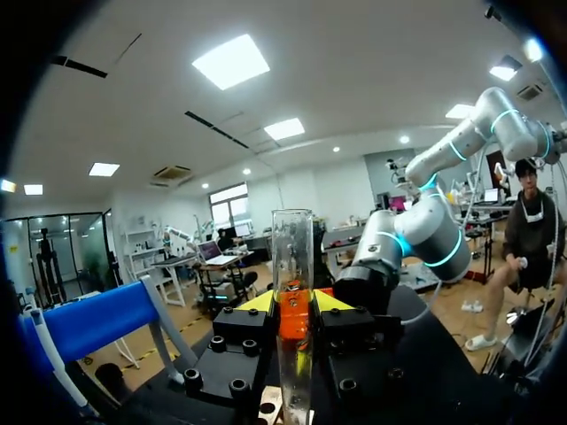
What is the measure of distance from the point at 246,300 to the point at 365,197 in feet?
13.359

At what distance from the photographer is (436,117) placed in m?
2.588

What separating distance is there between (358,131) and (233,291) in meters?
3.787

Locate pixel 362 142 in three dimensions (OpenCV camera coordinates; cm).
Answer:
(166.0, -187.7, 398.2)

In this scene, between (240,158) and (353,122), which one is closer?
(353,122)

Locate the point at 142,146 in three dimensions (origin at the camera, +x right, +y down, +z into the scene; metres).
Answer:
(-2.337, -1.171, 2.042)

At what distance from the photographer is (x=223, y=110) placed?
79.83 inches

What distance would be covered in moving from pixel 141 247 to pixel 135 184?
151.0 centimetres

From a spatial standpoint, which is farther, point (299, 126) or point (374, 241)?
point (299, 126)

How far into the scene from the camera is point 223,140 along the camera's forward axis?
2855mm

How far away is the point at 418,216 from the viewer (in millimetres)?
289

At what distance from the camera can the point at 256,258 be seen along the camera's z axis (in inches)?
203.97

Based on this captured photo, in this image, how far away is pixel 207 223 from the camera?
3.312 metres

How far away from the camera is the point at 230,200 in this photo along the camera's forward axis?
5.483 metres

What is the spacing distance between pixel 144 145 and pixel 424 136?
19.592 feet

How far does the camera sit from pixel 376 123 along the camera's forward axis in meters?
3.124

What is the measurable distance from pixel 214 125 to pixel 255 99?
0.752 meters

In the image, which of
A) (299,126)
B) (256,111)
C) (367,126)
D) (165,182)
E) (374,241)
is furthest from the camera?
(165,182)

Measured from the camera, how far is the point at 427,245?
27.3 cm

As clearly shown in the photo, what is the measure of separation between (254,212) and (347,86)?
4.229 m

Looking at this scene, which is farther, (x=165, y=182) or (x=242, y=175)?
(x=242, y=175)

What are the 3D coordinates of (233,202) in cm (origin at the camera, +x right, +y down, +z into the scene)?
(-179.4, -59.2, 548.0)

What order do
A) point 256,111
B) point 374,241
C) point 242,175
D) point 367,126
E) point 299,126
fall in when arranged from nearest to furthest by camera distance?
1. point 374,241
2. point 256,111
3. point 299,126
4. point 367,126
5. point 242,175
